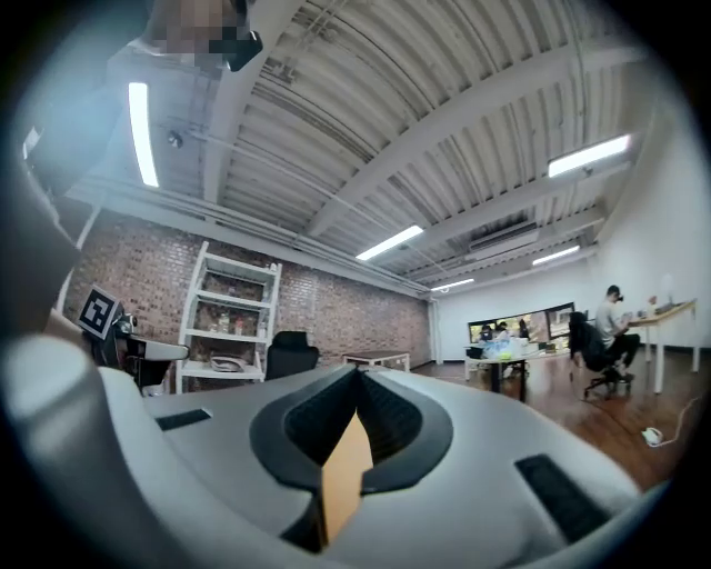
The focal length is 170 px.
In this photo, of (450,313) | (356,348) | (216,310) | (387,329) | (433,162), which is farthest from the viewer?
(450,313)

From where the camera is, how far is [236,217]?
2069 millimetres

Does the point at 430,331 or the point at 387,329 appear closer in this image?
the point at 387,329

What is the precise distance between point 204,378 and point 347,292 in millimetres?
2964

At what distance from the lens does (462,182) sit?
1.886 m

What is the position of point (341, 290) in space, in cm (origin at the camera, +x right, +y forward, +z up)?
(-25.5, 363.0, -10.3)

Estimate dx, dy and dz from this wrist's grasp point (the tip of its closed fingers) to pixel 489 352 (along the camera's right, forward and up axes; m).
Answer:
(1.470, 1.365, -0.669)

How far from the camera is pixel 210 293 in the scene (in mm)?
1460

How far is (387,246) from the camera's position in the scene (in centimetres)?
242.1

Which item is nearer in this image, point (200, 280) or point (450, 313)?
point (200, 280)

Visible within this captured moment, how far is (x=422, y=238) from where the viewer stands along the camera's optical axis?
9.815 ft

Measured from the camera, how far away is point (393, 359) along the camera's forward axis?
4.273 m

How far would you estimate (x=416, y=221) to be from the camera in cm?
278.9

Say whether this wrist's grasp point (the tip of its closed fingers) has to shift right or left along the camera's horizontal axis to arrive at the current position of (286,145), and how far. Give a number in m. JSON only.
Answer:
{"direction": "left", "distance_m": 0.737}

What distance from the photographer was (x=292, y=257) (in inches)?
119.03

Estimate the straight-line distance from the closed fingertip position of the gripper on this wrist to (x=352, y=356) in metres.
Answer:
3.241

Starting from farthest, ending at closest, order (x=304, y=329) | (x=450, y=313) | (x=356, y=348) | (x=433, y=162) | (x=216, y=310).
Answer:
(x=450, y=313) > (x=356, y=348) > (x=304, y=329) > (x=216, y=310) > (x=433, y=162)

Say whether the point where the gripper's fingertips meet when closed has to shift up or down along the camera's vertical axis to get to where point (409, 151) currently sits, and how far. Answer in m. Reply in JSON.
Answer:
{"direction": "up", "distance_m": 1.337}

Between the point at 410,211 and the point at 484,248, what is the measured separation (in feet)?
5.829

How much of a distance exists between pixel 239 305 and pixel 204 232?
1.345m

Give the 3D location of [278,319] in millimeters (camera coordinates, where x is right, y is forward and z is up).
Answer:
(-1206, 2572, -541)

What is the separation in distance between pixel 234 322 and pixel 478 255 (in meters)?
4.630

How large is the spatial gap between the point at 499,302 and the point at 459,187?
13.597ft

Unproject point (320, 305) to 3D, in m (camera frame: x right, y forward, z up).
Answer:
(-0.625, 3.174, -0.365)

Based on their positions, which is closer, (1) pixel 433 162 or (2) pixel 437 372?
(1) pixel 433 162

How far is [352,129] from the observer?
134.8 centimetres

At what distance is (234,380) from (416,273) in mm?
4866
